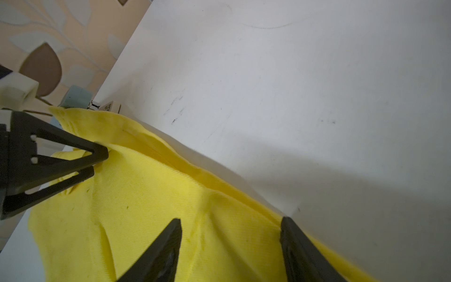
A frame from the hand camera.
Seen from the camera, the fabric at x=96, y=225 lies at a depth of 19 cm.
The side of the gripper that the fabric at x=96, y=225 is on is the left.
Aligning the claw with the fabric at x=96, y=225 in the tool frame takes 16 cm left and 8 cm down.
